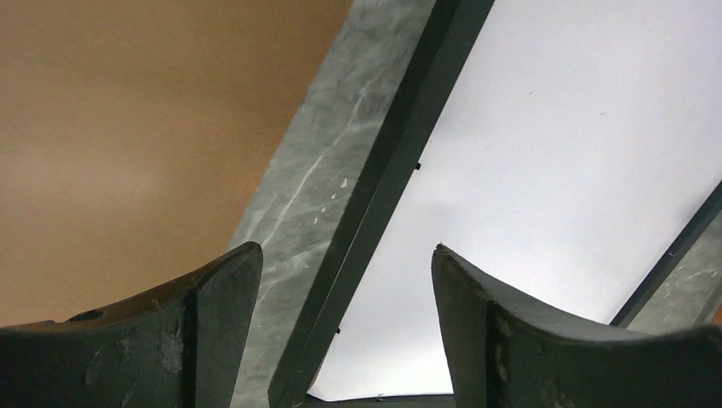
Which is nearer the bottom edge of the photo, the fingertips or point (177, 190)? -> The fingertips.
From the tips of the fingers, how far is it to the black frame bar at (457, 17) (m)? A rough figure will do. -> Roughly 0.13 m.
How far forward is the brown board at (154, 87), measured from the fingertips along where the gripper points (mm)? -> Roughly 73 mm.
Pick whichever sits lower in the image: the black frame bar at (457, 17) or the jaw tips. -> The jaw tips.
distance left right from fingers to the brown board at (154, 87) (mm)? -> 93 mm to the left.
